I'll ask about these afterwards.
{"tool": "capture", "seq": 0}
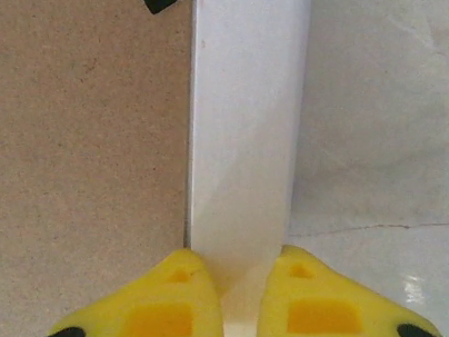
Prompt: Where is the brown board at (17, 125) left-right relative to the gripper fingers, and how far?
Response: 0.055 meters to the left

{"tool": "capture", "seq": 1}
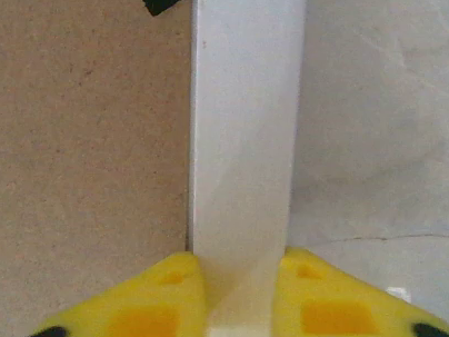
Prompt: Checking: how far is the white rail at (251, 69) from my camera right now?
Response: 0.085 meters

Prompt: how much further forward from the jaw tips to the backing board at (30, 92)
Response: 0.037 meters

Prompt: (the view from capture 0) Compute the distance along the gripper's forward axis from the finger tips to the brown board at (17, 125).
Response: 0.032 meters

